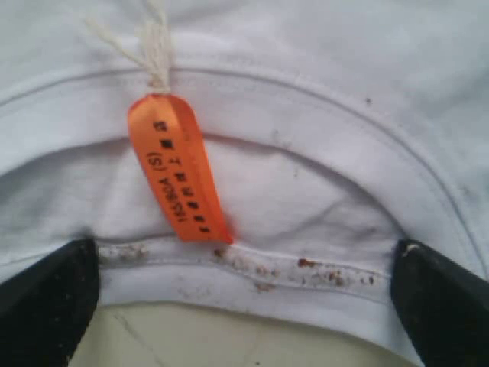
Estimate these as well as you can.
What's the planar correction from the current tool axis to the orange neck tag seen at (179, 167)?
left: 18mm / up: 37mm
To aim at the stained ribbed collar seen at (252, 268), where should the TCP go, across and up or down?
right: 1mm / down: 2mm
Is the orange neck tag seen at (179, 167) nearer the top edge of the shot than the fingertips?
yes
